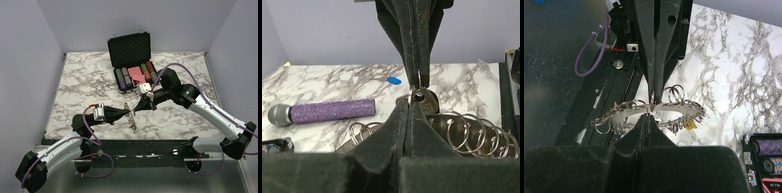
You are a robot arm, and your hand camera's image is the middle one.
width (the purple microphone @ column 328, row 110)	4.2 centimeters
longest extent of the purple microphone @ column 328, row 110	23.9 centimeters
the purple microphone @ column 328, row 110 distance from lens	60.3 centimeters
